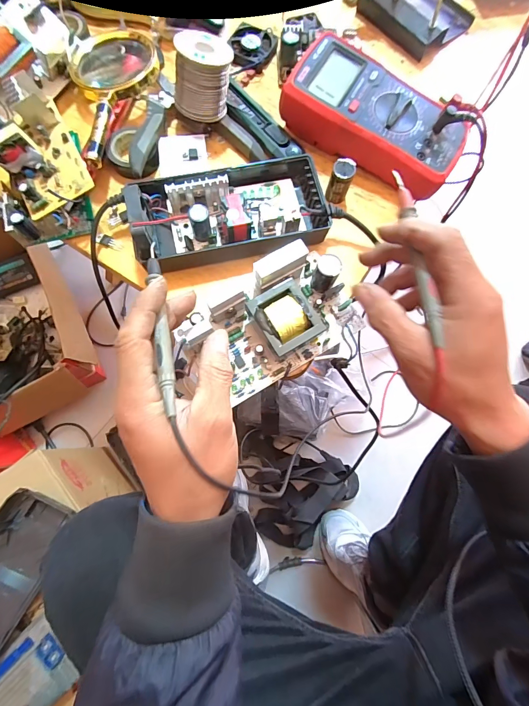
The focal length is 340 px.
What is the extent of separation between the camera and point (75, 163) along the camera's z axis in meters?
0.309

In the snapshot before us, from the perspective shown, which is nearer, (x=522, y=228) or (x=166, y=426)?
(x=166, y=426)

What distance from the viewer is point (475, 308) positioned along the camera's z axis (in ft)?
0.697

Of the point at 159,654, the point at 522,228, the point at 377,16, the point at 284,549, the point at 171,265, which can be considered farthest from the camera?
the point at 522,228

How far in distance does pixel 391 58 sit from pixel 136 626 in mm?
599

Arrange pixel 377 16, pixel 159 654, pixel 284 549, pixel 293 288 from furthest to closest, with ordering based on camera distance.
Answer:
pixel 284 549 > pixel 377 16 > pixel 293 288 > pixel 159 654

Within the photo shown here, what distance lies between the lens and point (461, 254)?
8.27 inches

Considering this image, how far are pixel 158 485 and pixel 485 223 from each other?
1.402 metres

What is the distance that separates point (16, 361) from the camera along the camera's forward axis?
2.491 feet

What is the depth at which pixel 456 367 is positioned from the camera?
0.218 meters

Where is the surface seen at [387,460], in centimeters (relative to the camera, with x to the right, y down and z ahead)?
(28.7, 25.0, 79.2)

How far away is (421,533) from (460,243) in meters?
0.492

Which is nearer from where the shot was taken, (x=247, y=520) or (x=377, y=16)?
(x=377, y=16)

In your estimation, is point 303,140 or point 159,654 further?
point 303,140

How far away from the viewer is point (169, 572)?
0.716 feet

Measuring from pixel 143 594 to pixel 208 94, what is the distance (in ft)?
1.394

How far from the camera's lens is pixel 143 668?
0.198 metres

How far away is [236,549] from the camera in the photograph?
567 mm

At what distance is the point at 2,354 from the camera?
74.6 centimetres

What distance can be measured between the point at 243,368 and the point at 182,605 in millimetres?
175

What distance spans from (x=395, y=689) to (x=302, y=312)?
1.163 ft

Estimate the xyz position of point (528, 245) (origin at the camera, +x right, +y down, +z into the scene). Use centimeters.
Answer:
(85.2, -34.7, 109.5)

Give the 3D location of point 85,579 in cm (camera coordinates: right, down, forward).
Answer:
(-14.2, 17.9, 26.8)
